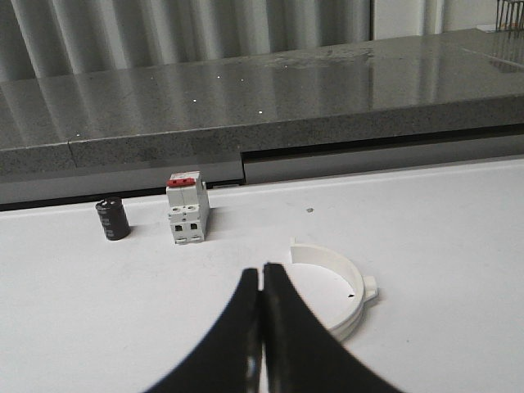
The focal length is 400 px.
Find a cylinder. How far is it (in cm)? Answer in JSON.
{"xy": [110, 209], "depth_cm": 48.5}
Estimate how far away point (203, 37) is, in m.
1.045
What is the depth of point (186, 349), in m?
0.337
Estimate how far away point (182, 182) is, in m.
0.464
